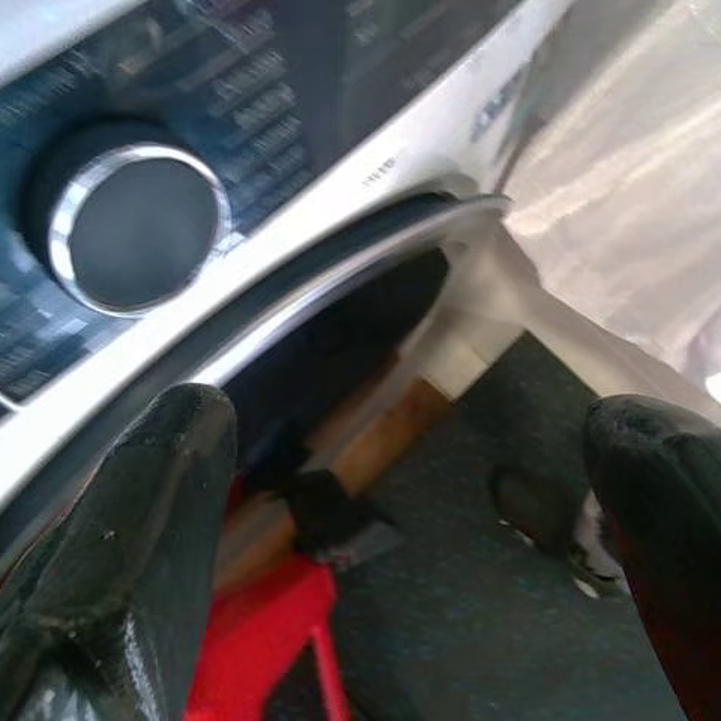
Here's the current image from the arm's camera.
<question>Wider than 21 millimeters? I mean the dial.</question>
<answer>Yes.</answer>
